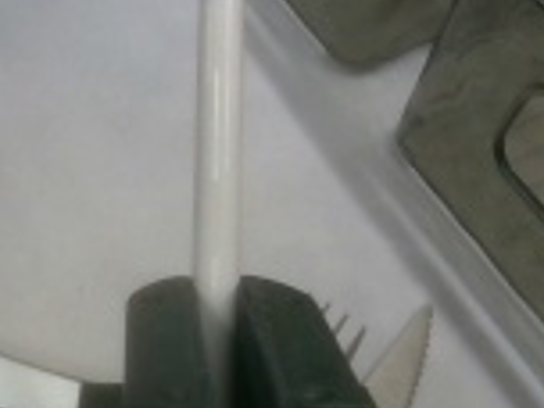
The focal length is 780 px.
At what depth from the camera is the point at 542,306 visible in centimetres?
22.7

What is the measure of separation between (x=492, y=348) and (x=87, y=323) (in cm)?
11.3

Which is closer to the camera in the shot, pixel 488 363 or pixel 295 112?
pixel 488 363

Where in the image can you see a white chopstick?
(216, 109)

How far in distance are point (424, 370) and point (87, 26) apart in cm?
15.7

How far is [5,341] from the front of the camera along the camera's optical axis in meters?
0.20

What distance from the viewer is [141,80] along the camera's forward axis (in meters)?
0.26

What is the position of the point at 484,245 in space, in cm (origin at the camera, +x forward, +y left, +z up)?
(23.9, -6.1, -1.3)

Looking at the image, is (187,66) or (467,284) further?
(187,66)

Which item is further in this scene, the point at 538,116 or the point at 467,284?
the point at 467,284

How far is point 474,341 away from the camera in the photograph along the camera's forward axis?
226 millimetres

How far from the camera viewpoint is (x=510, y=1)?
195mm

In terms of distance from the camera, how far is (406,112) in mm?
250

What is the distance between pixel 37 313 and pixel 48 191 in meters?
0.04

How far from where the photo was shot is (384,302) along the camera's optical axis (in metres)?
0.23

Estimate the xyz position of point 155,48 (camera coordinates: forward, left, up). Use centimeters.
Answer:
(26.7, 4.0, 5.2)

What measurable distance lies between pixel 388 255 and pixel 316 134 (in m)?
0.05

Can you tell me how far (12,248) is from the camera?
8.61 inches
